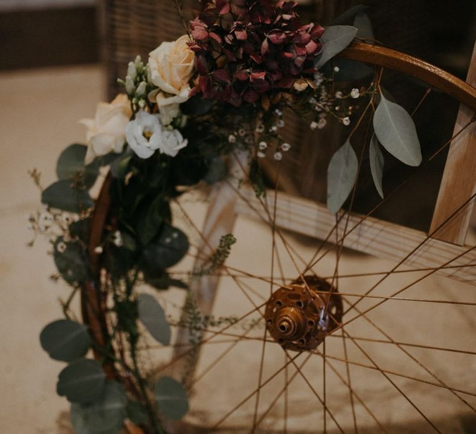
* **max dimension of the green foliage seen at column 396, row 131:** 7.5 centimeters
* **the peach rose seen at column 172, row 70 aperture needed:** 4.2 centimeters
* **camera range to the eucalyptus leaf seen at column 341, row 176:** 80.6 centimeters
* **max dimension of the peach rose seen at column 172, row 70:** 6.0 centimeters
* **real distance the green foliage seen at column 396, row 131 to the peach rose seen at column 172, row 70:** 21.9 centimeters
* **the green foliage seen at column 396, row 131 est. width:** 3.7 centimeters
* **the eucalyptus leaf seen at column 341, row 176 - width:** 3.0 centimeters
